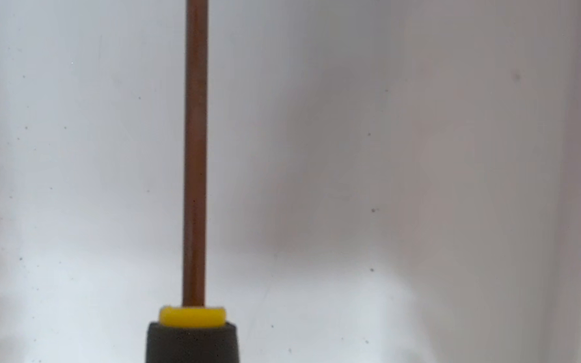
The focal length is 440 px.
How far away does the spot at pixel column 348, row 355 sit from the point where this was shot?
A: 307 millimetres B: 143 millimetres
B: 143 millimetres
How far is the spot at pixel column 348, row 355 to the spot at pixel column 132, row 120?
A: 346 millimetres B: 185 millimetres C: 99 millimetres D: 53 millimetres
C: 99 millimetres
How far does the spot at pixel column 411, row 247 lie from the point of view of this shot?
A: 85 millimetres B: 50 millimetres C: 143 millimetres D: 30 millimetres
C: 143 millimetres
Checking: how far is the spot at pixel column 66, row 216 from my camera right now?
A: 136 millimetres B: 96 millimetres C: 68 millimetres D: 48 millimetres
A: 136 millimetres
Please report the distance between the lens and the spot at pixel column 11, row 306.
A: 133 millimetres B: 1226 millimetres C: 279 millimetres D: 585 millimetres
A: 133 millimetres
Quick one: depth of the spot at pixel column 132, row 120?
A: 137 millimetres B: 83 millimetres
A: 137 millimetres
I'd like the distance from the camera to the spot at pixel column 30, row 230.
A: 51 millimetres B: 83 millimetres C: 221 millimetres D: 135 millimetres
D: 135 millimetres
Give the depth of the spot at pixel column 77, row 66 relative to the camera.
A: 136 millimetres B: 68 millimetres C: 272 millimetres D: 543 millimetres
A: 136 millimetres
